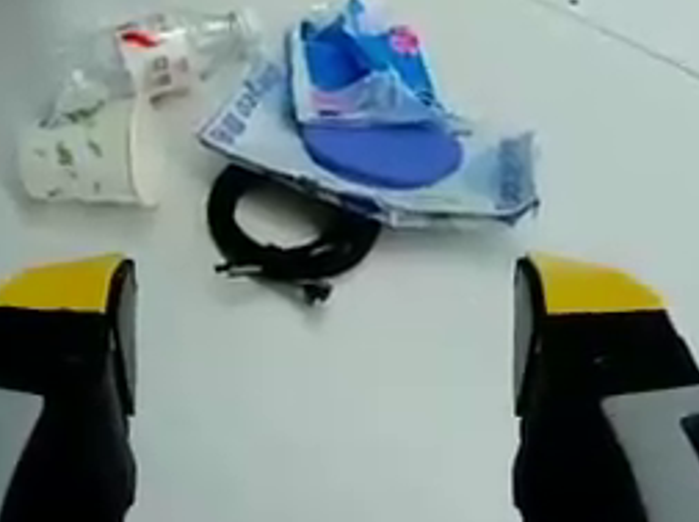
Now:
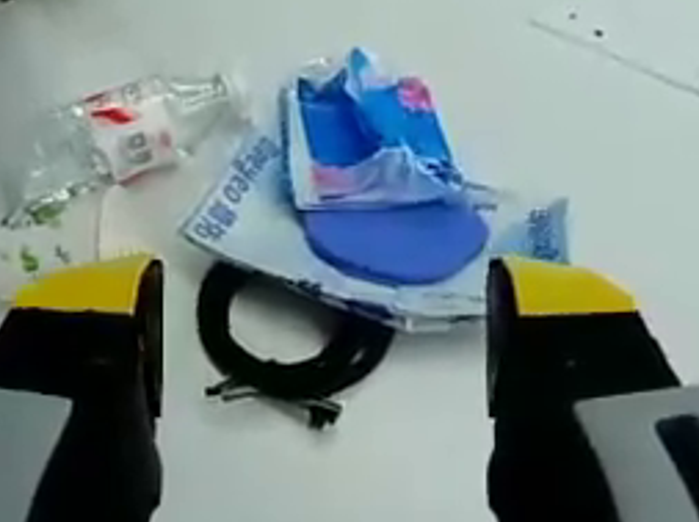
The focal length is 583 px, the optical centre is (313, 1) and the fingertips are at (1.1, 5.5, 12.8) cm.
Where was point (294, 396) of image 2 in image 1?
[291, 277]
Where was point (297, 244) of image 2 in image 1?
[297, 150]
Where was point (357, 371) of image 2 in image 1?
[348, 260]
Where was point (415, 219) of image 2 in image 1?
[401, 137]
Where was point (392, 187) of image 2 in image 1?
[382, 108]
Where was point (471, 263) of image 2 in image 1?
[449, 176]
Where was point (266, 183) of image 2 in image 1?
[272, 102]
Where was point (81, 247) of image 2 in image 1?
[113, 143]
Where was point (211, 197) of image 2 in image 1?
[224, 110]
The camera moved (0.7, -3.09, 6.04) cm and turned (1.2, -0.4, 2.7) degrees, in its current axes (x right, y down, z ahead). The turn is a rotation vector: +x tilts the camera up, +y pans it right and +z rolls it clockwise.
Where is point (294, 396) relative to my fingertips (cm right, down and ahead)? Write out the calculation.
Same point in image 1: (291, 277)
Lens distortion: too large to triangulate
Depth ≈ 22.9 cm
Right of the camera ≈ -0.9 cm
Down from the camera ≈ 18.7 cm
From the fingertips = (right, down, depth) − fingertips = (-0.9, 18.7, 22.9) − (1.1, 5.5, 12.8) = (-2.0, 13.2, 10.1) cm
Is that point where the fingertips would close? no
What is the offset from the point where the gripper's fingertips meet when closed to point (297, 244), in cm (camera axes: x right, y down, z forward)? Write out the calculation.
Same point in image 1: (297, 150)
Lens distortion: too large to triangulate
Depth ≈ 30.6 cm
Right of the camera ≈ -0.9 cm
Down from the camera ≈ 13.6 cm
From the fingertips = (right, down, depth) − fingertips = (-0.9, 13.6, 30.6) − (1.1, 5.5, 12.8) = (-2.0, 8.1, 17.8) cm
Is that point where the fingertips would close? no
